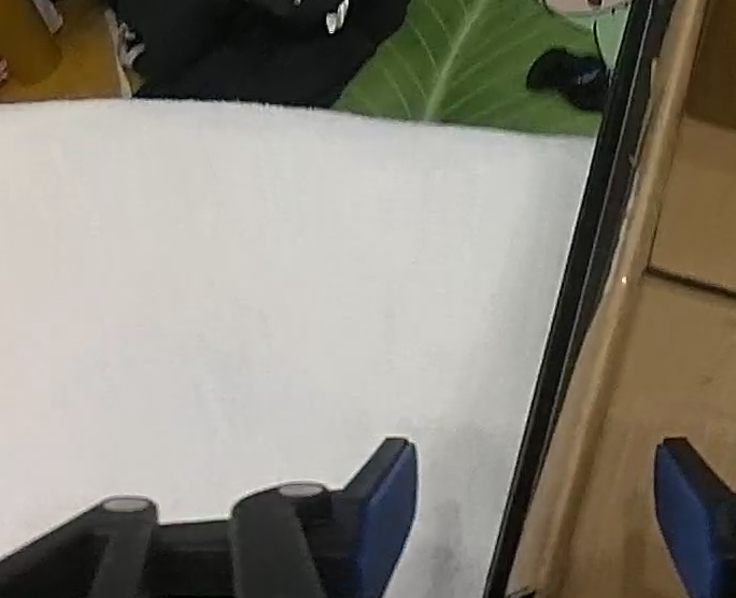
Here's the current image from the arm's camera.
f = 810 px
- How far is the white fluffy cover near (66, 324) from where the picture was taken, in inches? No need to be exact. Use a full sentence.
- The z-distance from the camera to the white fluffy cover near (66, 324) is 11 inches.
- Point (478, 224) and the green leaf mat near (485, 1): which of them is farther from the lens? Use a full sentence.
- Comparing how far point (478, 224) and the green leaf mat near (485, 1) are from the camera, the farther is the green leaf mat near (485, 1).
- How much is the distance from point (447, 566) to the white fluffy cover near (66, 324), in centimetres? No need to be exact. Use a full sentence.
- Point (447, 566) and the white fluffy cover near (66, 324) sit about 16 centimetres from each other.
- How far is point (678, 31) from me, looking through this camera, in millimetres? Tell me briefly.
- The depth of point (678, 31) is 172 millimetres.
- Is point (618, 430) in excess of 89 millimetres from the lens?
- yes
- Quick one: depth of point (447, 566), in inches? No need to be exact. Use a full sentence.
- The estimated depth of point (447, 566) from the camera is 9 inches.
